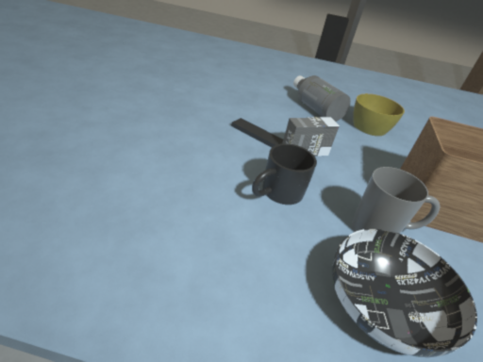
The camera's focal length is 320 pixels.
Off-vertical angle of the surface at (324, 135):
0 degrees
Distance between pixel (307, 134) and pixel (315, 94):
19 centimetres
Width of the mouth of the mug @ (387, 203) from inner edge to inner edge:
7 centimetres
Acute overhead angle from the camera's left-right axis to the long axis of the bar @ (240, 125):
38 degrees
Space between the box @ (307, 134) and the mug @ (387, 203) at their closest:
15 centimetres
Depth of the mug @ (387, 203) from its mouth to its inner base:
9 centimetres
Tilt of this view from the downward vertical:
51 degrees
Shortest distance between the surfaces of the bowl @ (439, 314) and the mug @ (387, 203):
1 centimetre
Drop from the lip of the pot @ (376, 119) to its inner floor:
6 centimetres
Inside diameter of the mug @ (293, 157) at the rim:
7 centimetres
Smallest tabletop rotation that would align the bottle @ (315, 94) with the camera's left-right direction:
60 degrees
